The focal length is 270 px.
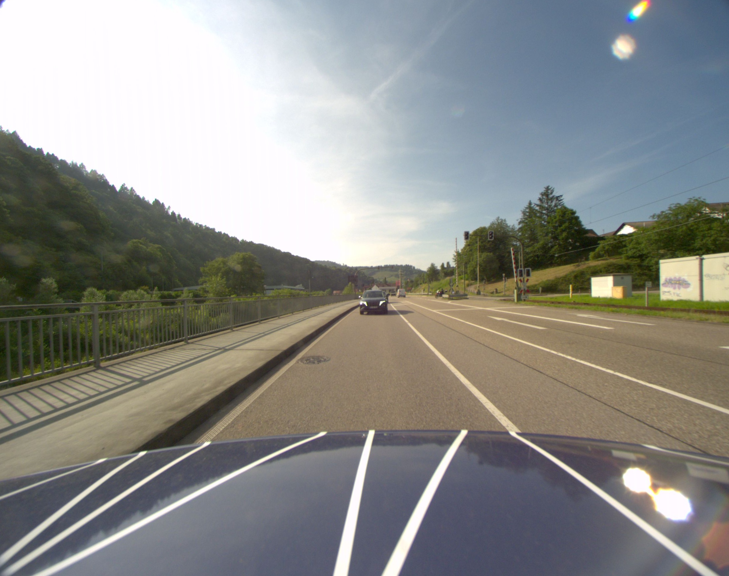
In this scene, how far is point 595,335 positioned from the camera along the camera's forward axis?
333 inches

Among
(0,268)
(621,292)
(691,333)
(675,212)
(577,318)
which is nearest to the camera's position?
(691,333)

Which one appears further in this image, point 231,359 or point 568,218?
point 568,218

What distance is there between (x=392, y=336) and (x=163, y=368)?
668 cm

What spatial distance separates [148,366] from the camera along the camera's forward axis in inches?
228

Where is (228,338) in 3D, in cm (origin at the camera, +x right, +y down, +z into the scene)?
(-443, 165, 898)

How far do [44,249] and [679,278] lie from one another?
118 metres

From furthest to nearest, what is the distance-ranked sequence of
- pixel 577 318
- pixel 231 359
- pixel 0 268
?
pixel 0 268
pixel 577 318
pixel 231 359

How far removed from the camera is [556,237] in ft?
218

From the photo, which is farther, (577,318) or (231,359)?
(577,318)

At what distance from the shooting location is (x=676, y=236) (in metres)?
44.5

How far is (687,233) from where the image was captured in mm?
43484

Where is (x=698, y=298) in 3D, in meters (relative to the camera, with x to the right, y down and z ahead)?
(21.58, 0.68, 17.11)

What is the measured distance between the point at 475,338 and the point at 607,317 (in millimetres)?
8901

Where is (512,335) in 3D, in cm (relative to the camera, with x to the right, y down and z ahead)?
(509, 163, 924)

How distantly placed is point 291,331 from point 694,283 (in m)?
25.6

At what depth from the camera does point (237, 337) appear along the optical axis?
918 centimetres

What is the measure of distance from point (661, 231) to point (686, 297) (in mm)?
43932

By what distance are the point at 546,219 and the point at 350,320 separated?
2872 inches

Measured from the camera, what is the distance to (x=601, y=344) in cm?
742

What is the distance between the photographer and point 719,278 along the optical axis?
16129 mm

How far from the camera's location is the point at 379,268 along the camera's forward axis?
58.7 metres

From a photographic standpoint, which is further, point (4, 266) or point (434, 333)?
point (4, 266)
